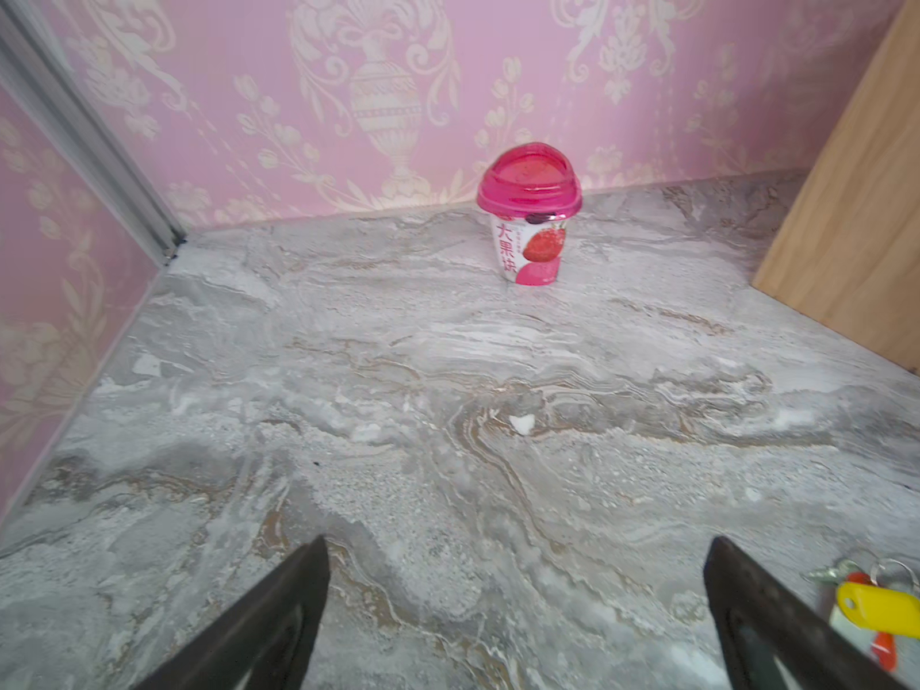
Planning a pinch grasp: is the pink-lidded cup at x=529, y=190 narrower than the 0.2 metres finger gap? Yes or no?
Yes

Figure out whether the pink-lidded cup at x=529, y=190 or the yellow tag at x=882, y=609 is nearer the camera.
The yellow tag

